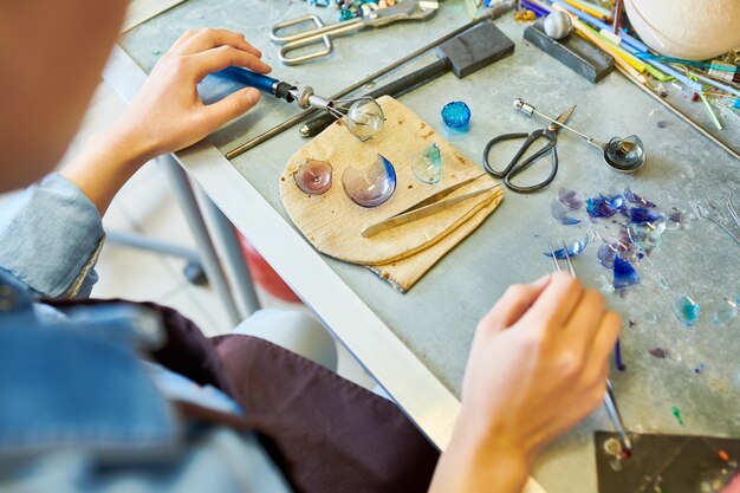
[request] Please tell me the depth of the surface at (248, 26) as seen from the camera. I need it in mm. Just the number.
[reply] 1087
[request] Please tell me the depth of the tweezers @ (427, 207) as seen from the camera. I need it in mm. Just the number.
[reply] 895
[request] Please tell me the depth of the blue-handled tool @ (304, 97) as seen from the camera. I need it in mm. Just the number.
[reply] 978
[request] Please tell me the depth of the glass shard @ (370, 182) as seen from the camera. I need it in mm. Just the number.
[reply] 921
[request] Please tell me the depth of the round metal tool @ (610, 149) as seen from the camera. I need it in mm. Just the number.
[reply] 929
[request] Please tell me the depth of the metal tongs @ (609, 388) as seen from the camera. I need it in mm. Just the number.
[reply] 796
